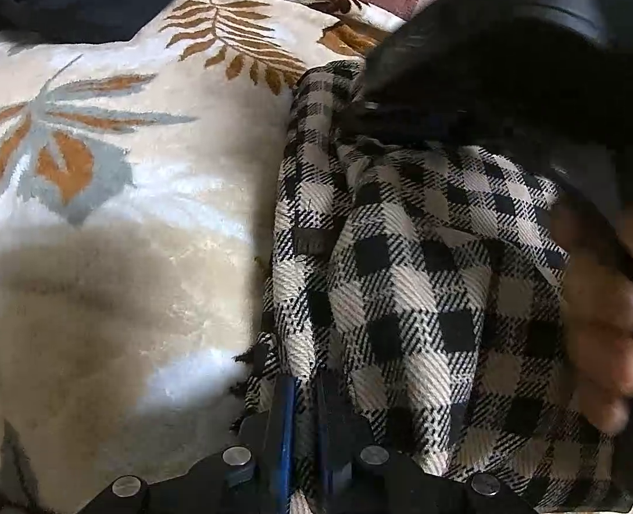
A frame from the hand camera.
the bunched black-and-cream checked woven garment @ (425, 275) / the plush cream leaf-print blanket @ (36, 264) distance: 132 mm
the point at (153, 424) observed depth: 99 mm
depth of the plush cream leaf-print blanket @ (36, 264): 97 mm
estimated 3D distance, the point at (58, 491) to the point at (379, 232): 142 mm
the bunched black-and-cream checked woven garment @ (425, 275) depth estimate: 108 mm
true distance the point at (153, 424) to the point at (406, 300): 90 mm
